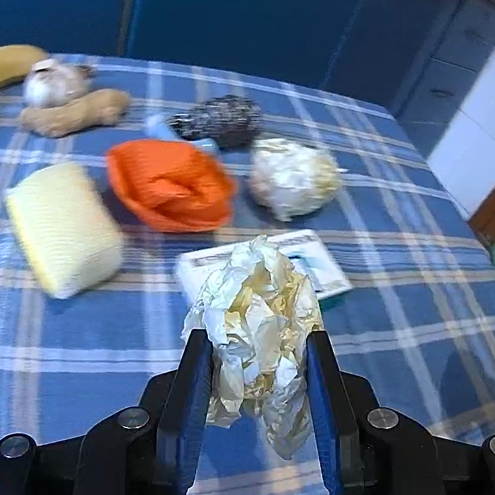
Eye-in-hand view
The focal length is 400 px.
For the orange cloth @ (175, 188), is its width over 1.1 inches? Answer yes or no. Yes.
Camera-to-orange cloth @ (175, 188) range? About 7.8 inches.
what depth is the yellow sponge @ (71, 241) at About 7.4 inches.
Let me know the length of the orange cloth @ (175, 188). About 2.8 inches.
Not the pixel distance, the real one: how far is the orange cloth @ (175, 188) from the yellow sponge @ (71, 241)? About 2.4 inches.
